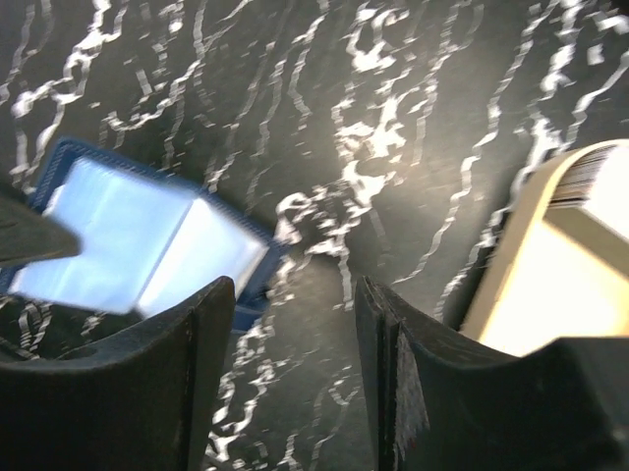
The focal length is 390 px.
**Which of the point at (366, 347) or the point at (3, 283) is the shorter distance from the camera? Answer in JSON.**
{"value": "point at (366, 347)"}

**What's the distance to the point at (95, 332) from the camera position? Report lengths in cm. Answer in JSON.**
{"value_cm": 30.1}

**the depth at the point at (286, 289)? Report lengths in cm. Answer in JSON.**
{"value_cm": 28.0}

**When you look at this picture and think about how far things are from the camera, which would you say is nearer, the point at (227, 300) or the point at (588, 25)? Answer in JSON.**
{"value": "point at (227, 300)"}

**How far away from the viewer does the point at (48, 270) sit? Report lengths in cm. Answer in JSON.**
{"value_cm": 22.6}

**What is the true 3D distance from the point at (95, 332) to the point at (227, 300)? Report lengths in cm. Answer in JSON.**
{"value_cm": 22.2}

